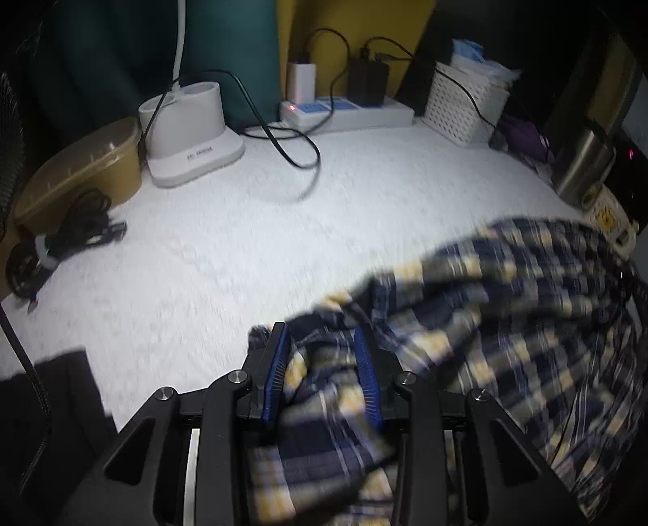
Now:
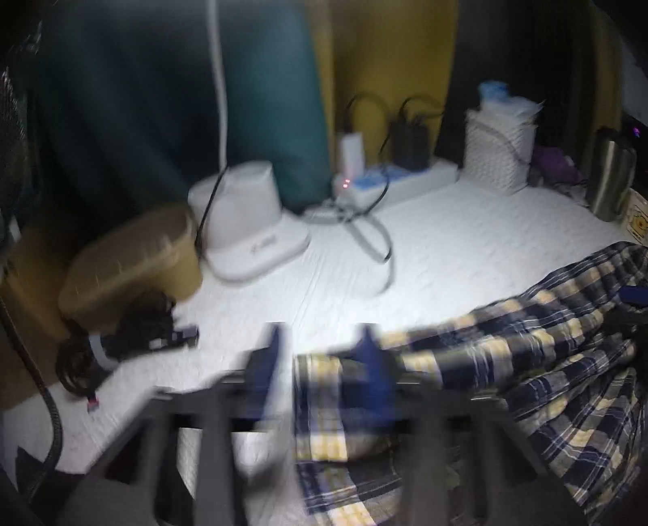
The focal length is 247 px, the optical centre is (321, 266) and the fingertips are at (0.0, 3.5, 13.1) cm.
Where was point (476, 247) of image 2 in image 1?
[411, 180]
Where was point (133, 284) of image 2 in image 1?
[76, 184]
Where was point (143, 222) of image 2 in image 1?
[97, 134]
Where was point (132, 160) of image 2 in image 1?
[96, 80]
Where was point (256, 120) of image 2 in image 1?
[211, 44]
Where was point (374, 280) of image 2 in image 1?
[292, 189]
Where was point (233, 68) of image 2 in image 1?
out of view
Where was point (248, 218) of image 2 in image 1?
[191, 129]
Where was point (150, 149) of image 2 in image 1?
[113, 69]
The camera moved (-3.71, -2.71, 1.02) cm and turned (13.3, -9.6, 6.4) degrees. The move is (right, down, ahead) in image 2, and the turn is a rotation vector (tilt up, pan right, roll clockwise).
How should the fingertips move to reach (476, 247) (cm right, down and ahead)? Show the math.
In image 1: (411, 180)
Lens distortion: too large to triangulate
Estimated depth ≈ 21.5 cm
Right of the camera ≈ 15.7 cm
Down from the camera ≈ -1.9 cm
Offset = (right, down, depth) - fingertips = (15.7, -1.9, 21.5) - (0.0, 3.5, 13.1) = (15.7, -5.4, 8.4) cm
Between the fingers? no
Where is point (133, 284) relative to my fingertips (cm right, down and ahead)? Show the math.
In image 1: (76, 184)
Lens distortion: too large to triangulate
Estimated depth ≈ 16.5 cm
Right of the camera ≈ -15.9 cm
Down from the camera ≈ 1.5 cm
Offset = (right, down, depth) - fingertips = (-15.9, 1.5, 16.5) - (0.0, 3.5, 13.1) = (-15.9, -2.0, 3.4) cm
Between the fingers? no
